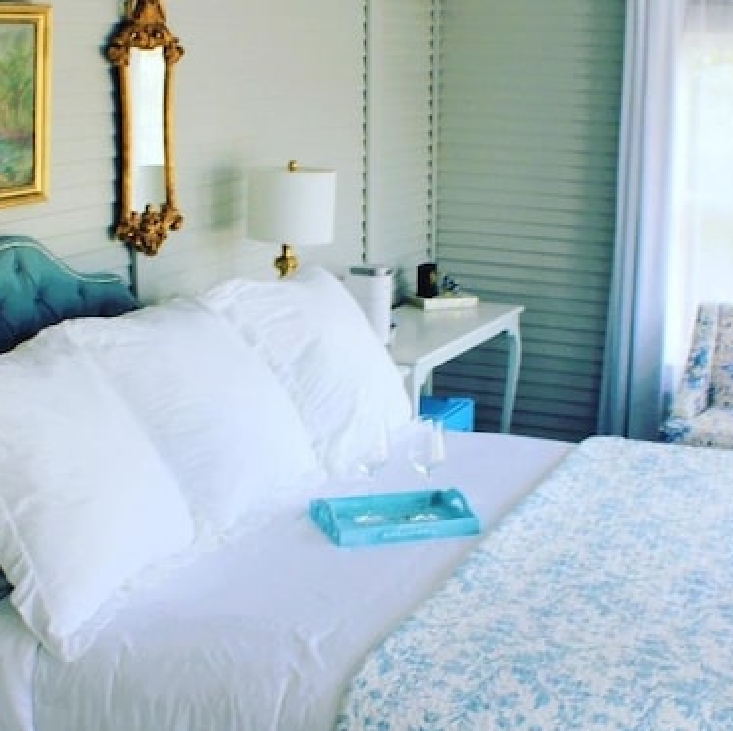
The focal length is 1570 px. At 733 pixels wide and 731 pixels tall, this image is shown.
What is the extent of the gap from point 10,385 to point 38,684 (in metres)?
0.63

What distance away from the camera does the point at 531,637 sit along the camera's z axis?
9.98ft

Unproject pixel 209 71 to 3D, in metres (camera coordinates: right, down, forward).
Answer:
(-0.49, -0.91, 4.85)

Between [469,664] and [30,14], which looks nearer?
[469,664]

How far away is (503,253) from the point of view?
6625mm

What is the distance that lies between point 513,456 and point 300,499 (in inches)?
30.4

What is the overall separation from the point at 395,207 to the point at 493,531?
108 inches

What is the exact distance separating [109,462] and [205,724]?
0.64m

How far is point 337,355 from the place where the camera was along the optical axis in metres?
4.28

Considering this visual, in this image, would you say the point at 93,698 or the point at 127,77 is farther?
the point at 127,77

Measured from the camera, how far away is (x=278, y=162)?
5.32 m

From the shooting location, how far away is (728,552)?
3598mm

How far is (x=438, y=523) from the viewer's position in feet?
12.1

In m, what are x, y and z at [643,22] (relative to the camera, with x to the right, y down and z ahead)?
(1.06, -1.32, 6.11)

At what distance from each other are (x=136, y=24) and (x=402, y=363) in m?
1.51

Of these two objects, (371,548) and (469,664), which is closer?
(469,664)

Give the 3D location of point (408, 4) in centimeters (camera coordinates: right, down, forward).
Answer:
(17, -142, 620)

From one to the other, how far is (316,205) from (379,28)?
123cm

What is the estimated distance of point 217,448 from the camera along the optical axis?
11.9 feet

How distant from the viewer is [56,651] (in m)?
3.02

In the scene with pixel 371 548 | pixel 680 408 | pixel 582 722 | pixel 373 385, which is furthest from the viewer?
pixel 680 408

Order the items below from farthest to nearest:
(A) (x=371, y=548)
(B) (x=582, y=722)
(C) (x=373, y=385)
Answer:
(C) (x=373, y=385) → (A) (x=371, y=548) → (B) (x=582, y=722)

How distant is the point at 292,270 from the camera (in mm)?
5262
